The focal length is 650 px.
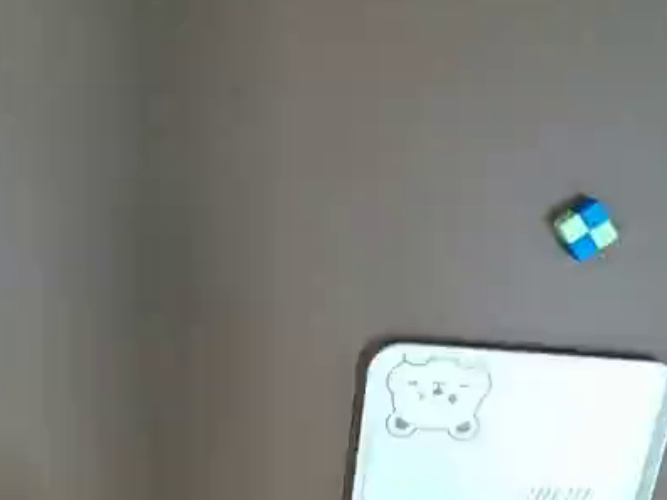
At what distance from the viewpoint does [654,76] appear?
582 millimetres

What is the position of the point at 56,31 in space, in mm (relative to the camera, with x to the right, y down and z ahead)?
(-232, -183, 543)

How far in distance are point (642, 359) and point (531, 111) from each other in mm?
267

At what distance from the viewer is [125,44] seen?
1.800 feet

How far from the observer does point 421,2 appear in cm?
55.7

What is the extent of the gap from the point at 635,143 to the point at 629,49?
8.0 centimetres

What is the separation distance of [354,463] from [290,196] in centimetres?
27.8

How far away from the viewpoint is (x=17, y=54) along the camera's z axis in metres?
0.544

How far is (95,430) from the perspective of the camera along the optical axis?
0.623m

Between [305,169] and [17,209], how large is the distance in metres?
0.260

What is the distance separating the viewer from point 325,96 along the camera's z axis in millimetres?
568

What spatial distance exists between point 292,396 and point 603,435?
0.316m

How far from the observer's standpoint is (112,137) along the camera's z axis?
56.4 cm

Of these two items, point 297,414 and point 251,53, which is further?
point 297,414

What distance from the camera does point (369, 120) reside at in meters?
0.575

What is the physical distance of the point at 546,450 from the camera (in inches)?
25.89

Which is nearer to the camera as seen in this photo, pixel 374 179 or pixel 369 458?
pixel 374 179

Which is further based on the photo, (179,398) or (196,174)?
(179,398)

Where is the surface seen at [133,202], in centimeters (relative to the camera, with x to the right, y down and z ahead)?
(-17.9, -4.2, 57.7)

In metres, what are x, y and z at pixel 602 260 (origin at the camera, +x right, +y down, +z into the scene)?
(0.248, 0.010, 0.616)

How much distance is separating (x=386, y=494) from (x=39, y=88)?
506mm
